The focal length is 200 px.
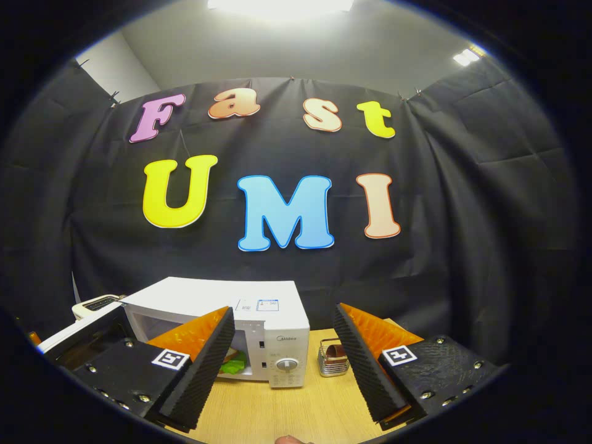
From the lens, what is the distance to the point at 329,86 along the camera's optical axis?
80.4cm

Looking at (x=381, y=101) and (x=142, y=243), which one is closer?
(x=142, y=243)

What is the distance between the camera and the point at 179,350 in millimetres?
70

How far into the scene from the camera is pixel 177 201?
635mm

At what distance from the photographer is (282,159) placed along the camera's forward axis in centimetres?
71.3

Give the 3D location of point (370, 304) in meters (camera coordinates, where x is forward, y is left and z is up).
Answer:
(0.670, -0.295, -0.360)

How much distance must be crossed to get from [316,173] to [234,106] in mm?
508

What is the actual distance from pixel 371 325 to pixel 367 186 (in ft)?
2.38

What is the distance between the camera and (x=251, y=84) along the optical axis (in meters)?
0.73

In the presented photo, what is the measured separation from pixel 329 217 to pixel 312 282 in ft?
0.90

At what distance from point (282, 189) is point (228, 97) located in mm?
590

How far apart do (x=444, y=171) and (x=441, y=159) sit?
70 mm

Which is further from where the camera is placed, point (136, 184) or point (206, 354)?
point (136, 184)

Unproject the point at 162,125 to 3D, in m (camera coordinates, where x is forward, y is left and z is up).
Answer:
(0.648, 0.599, 0.511)

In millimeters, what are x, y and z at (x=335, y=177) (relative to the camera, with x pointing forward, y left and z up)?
(738, -156, 197)

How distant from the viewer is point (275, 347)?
282mm

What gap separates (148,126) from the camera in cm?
62.6

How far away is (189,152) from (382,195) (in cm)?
80.2

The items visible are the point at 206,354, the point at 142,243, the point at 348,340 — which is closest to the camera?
the point at 206,354

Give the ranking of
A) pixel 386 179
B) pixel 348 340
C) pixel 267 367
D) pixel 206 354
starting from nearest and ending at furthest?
pixel 206 354 → pixel 348 340 → pixel 267 367 → pixel 386 179

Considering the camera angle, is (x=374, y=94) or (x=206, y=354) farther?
(x=374, y=94)

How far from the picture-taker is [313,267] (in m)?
0.68

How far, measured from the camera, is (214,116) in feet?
2.26
